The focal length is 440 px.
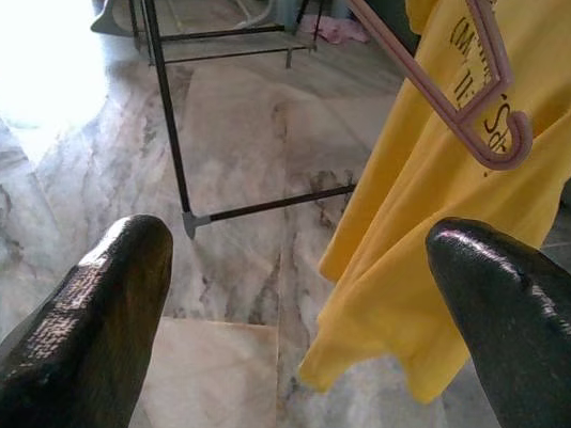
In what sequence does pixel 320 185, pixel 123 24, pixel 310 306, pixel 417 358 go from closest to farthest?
pixel 417 358 → pixel 310 306 → pixel 320 185 → pixel 123 24

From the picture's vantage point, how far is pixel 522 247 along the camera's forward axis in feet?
0.269

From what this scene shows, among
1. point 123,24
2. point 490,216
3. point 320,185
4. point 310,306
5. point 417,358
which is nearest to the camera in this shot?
point 490,216

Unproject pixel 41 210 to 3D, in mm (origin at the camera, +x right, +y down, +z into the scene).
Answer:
(-522, -7, 917)

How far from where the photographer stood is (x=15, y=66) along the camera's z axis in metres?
1.211

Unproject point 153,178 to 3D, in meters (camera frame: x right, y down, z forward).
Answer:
(-0.307, -0.081, 1.004)

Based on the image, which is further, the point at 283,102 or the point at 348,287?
the point at 283,102

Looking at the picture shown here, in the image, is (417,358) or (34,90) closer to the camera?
(417,358)

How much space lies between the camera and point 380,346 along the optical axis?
41.6 centimetres

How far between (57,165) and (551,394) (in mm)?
1104

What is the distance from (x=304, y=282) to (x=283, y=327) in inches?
4.22

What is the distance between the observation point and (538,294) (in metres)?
0.069

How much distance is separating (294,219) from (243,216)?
0.114 m

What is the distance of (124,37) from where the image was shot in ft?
4.445

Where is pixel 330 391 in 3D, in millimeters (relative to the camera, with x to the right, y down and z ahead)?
(78, 306, 746)

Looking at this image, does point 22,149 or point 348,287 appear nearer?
point 348,287

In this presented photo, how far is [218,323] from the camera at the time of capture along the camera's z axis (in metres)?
0.800

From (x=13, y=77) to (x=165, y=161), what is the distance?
21.29 inches

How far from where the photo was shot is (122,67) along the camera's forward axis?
1257mm

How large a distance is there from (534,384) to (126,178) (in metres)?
1.020

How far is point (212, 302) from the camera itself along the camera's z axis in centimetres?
82.6

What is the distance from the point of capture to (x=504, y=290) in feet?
0.248

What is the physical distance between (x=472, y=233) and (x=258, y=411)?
27.80 inches
